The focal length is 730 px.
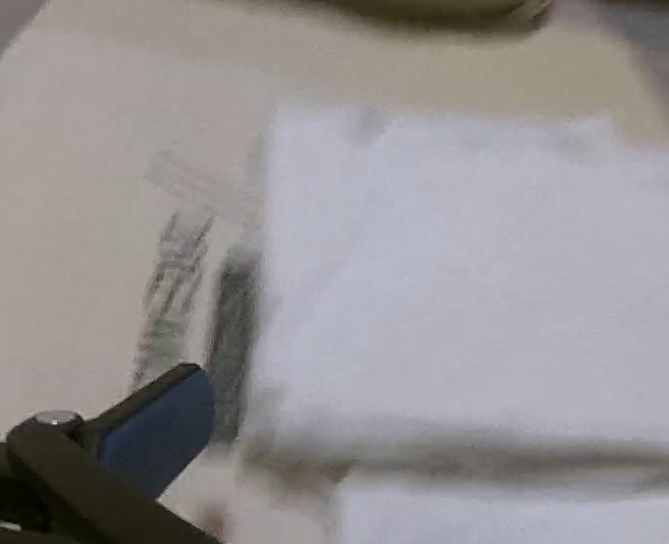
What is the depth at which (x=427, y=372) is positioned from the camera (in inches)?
8.28

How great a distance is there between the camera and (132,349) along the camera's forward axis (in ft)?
0.694

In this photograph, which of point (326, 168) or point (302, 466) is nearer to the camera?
point (302, 466)

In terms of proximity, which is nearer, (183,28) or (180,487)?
(180,487)

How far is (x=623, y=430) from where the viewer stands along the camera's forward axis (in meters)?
0.209

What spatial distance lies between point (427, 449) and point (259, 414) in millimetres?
46

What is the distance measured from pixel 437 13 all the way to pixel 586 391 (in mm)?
256

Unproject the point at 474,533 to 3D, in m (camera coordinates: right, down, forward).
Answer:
(0.035, 0.070, 0.184)

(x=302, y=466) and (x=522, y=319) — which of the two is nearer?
(x=302, y=466)

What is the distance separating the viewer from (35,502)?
90 millimetres

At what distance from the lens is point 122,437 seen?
0.353 ft

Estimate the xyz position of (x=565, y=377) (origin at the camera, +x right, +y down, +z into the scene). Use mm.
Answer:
(72, 34, 223)

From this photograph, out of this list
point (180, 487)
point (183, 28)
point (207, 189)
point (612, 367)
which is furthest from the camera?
point (183, 28)

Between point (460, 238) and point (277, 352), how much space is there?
93 mm

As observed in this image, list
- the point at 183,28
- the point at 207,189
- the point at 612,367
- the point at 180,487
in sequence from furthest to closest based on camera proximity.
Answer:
1. the point at 183,28
2. the point at 207,189
3. the point at 612,367
4. the point at 180,487

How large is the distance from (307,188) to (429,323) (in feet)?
0.253

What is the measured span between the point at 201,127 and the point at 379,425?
6.08 inches

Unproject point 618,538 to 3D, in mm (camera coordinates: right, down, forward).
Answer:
(78, 78, 188)

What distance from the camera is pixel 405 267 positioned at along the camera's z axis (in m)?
0.249

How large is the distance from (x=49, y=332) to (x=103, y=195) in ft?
0.207

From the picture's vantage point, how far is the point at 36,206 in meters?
0.242

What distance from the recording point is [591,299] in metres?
0.255

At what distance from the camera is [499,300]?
0.245 m
